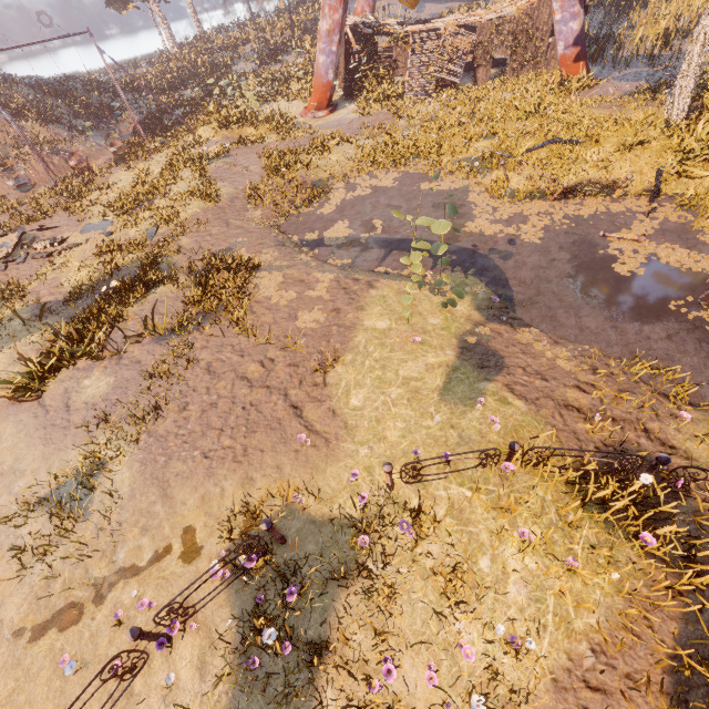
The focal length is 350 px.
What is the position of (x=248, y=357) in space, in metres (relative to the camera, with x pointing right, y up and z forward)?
(-2.66, -0.07, 8.91)

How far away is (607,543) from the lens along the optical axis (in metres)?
4.84

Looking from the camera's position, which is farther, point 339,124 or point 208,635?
point 339,124

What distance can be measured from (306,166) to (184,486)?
15.4m

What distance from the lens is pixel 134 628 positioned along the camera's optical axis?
4527 mm

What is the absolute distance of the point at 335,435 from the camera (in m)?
7.06

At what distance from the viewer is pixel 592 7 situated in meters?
31.6

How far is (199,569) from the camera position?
578 centimetres

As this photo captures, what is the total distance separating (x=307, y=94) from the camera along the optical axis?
24.9m

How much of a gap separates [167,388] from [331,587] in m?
5.92

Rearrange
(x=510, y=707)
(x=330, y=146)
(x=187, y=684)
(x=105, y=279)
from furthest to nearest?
(x=330, y=146) > (x=105, y=279) > (x=187, y=684) > (x=510, y=707)

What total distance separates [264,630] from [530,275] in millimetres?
10340

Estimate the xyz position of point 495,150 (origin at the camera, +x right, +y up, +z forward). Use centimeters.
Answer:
(594, 859, 1491)

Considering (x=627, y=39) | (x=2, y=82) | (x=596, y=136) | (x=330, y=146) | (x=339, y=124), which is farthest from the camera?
(x=2, y=82)

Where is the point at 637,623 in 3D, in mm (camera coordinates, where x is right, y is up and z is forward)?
(3347, -3176, 4191)

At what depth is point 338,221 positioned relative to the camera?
1413 cm

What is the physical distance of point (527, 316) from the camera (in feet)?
30.2

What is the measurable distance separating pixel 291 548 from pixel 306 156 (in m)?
18.1

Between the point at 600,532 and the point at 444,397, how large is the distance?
3.26 meters

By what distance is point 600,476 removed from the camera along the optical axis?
560 centimetres

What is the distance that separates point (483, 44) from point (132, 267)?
924 inches

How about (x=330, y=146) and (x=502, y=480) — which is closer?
(x=502, y=480)

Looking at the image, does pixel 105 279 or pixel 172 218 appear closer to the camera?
pixel 105 279
